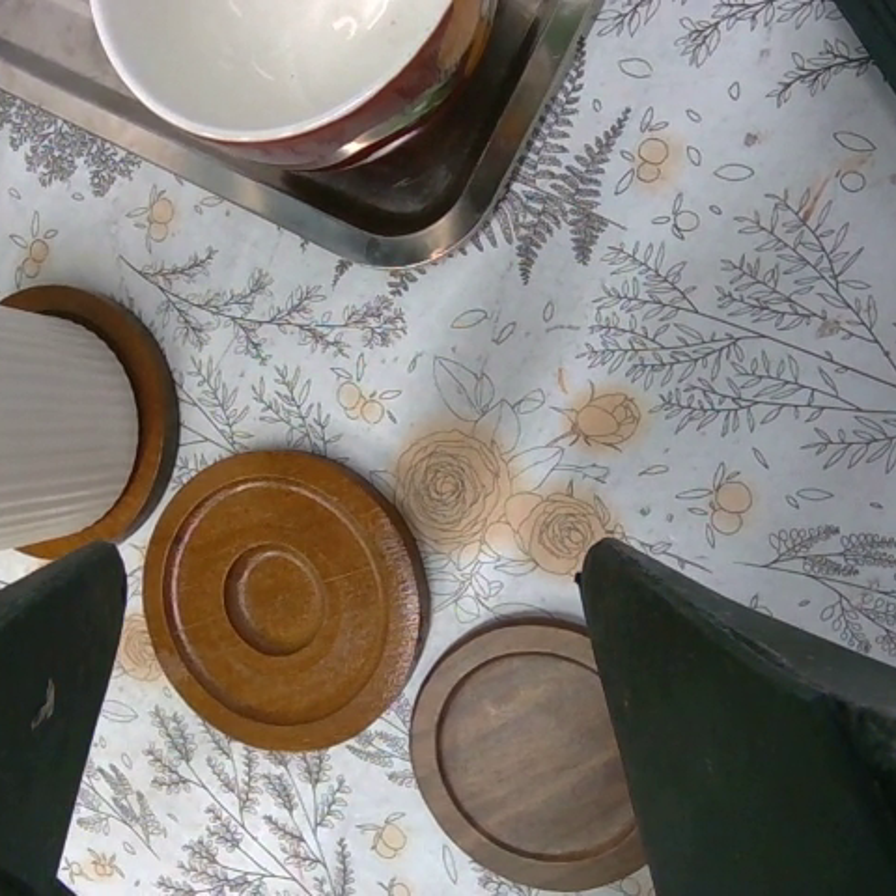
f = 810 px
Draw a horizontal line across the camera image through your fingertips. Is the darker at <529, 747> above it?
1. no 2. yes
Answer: 1
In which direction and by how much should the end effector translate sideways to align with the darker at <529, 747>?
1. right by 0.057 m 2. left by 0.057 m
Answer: 1
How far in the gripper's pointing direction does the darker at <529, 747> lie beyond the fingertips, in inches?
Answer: 0.6 in.
